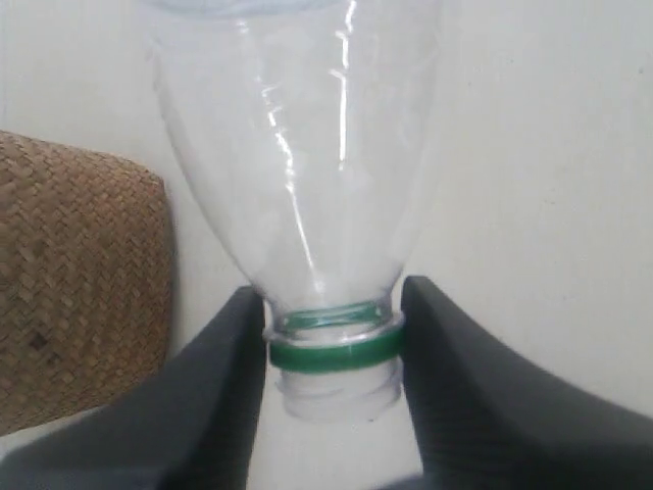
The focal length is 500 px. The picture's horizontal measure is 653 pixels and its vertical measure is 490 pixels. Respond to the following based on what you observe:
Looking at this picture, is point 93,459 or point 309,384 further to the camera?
point 309,384

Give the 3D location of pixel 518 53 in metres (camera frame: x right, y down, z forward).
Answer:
(0.100, -0.087, 0.261)

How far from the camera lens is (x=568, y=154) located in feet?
0.796

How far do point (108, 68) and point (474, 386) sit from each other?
1.546 ft

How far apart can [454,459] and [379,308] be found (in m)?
0.038

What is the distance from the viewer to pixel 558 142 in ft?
0.807

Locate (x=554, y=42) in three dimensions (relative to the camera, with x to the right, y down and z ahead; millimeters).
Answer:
(114, -89, 252)

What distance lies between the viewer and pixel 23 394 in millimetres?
291

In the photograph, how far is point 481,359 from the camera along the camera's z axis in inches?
3.38

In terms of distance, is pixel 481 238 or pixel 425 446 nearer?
pixel 425 446

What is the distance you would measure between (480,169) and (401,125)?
5.6cm

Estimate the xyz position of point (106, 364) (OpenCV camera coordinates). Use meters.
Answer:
(-0.142, 0.093, 0.330)

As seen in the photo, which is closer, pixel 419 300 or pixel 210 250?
pixel 419 300

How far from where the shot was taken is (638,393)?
0.712 ft

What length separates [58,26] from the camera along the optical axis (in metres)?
0.522

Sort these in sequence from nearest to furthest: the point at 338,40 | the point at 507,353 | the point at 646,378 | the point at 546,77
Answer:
the point at 507,353 → the point at 646,378 → the point at 546,77 → the point at 338,40

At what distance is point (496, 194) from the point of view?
259 mm

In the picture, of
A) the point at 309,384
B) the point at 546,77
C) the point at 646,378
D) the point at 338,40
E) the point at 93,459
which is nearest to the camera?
the point at 93,459

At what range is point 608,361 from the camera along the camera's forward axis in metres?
0.224

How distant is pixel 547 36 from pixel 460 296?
0.453 feet

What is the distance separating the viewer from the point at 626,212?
227 millimetres

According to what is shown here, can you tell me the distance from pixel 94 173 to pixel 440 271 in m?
0.238

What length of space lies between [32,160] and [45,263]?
0.214 ft
